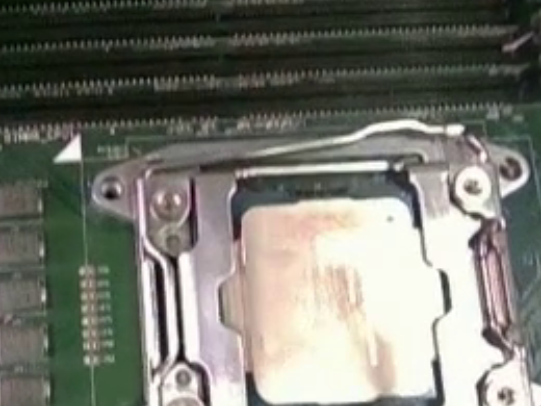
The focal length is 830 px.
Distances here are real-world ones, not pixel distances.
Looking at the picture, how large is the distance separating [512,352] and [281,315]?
0.052 metres

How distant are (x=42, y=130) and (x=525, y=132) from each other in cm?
11.5

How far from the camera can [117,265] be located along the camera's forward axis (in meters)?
0.184

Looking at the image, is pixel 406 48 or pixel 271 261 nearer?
pixel 271 261

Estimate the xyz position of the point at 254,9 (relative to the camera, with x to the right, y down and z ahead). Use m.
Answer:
(-0.004, -0.047, 0.201)

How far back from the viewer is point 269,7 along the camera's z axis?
0.201 m

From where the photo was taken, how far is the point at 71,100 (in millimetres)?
187

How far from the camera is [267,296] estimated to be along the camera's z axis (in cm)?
18.2

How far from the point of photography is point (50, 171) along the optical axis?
0.606ft

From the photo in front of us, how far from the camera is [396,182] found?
0.645 feet

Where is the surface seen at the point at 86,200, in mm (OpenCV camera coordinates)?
(-42, 0, 185)

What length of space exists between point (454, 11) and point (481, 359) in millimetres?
83

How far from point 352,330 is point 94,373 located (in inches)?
2.23

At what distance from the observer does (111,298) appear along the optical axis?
182 mm

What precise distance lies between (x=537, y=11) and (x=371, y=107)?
45 millimetres

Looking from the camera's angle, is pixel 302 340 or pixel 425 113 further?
pixel 425 113

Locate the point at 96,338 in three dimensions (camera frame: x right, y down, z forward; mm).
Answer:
(-38, 30, 180)

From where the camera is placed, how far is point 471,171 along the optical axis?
0.654 ft

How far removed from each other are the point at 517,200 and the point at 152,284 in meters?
0.089

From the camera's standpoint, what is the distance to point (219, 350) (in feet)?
0.587

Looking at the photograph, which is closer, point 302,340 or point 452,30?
point 302,340
